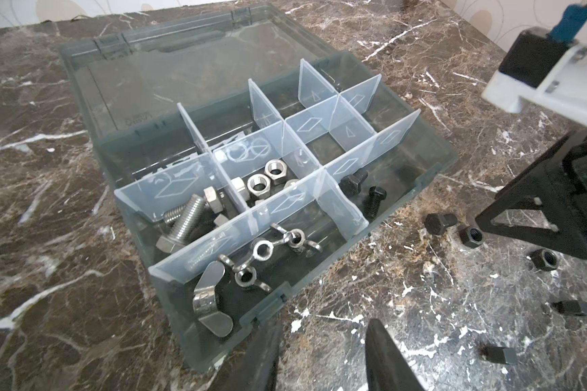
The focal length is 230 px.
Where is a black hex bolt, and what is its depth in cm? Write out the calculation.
Position in the image: (436, 222)
Opposite edges: (424, 224), (455, 224)
Size in the image = 455 - 424 = 31 px
Real size ≈ 3.5 cm
Distance from the camera = focal length · real size / size in the image = 230 · 3.5 / 31 = 26.0 cm
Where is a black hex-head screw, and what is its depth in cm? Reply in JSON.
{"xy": [377, 195], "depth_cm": 25.1}
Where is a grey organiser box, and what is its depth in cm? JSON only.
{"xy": [164, 103], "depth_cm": 28.1}
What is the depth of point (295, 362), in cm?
18.6
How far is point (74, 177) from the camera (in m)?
0.225
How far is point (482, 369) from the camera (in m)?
0.206
